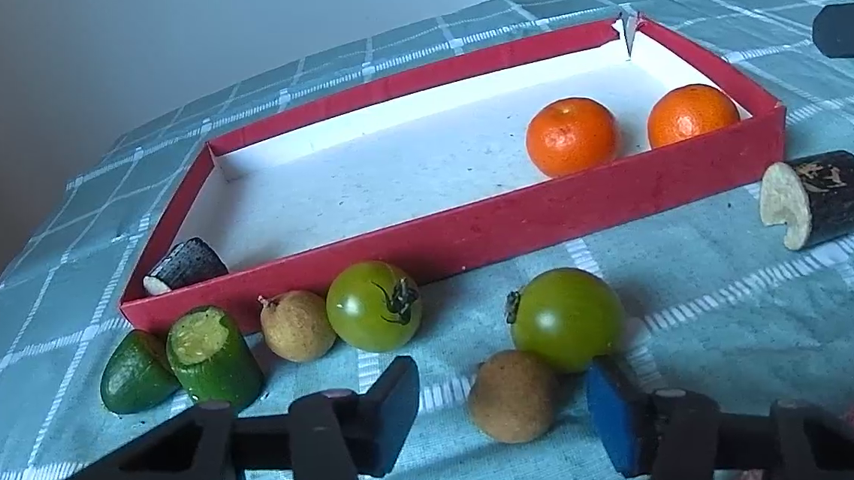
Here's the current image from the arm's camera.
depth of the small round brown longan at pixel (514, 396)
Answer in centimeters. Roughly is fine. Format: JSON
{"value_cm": 15}

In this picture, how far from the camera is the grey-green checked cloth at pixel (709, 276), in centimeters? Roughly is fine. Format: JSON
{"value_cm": 20}

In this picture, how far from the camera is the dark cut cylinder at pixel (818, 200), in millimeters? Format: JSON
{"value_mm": 179}

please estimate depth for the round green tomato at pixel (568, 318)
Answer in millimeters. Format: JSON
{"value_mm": 163}

